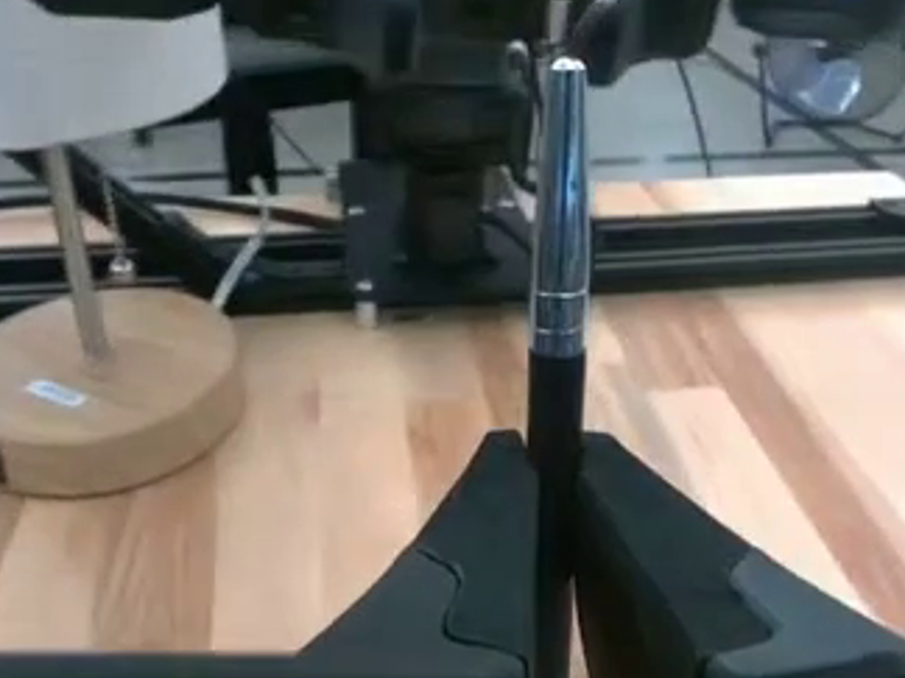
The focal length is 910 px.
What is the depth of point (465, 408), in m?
0.479
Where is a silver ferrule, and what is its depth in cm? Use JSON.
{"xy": [562, 182], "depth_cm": 9.1}
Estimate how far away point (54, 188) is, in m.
0.403
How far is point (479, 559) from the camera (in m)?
0.072
